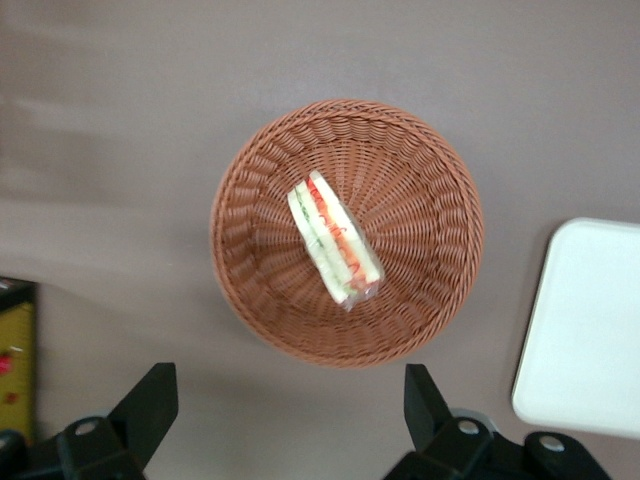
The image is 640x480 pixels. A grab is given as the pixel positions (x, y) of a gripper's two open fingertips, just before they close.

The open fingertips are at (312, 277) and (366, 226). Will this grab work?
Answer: Yes

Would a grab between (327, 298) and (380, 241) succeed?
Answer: Yes

